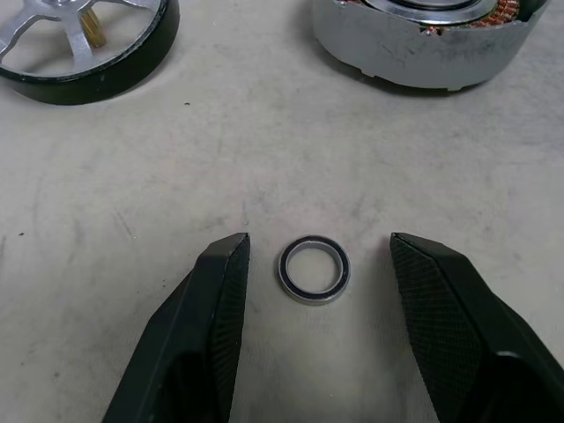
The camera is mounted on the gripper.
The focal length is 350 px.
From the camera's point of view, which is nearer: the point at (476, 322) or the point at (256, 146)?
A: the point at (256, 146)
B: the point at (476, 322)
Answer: B
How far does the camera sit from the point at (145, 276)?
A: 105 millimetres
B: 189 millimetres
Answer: A
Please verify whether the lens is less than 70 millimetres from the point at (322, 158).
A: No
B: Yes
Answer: A
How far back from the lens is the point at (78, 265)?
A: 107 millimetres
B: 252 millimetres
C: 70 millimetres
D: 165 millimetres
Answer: A
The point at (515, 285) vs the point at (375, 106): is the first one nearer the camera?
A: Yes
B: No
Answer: A
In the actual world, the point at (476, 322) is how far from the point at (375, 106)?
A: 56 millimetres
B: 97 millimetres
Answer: B
